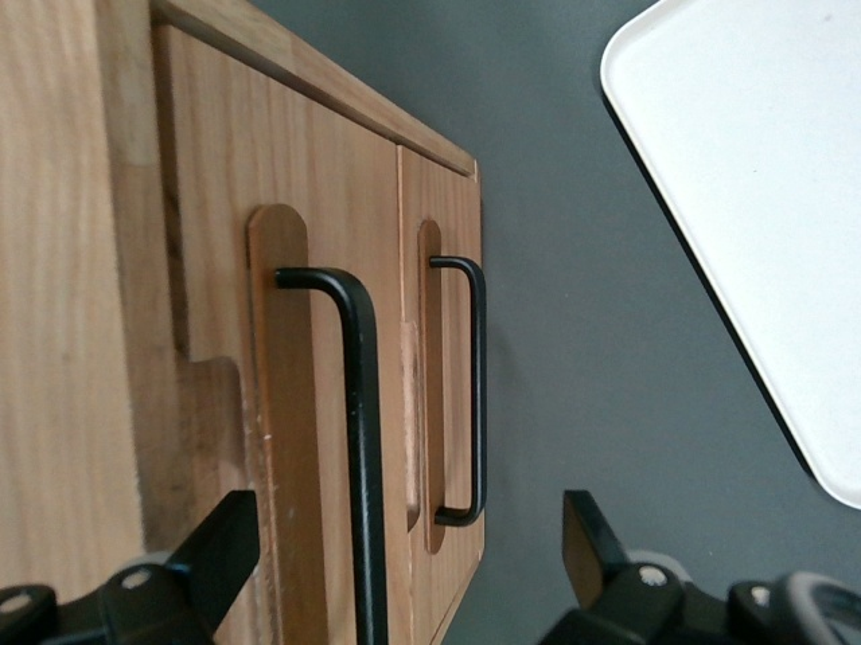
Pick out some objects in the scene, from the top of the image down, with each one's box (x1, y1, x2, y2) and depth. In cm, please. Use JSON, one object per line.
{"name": "white tray", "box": [601, 0, 861, 508], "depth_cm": 35.8}
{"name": "wooden cabinet", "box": [0, 0, 483, 644], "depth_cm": 13.0}

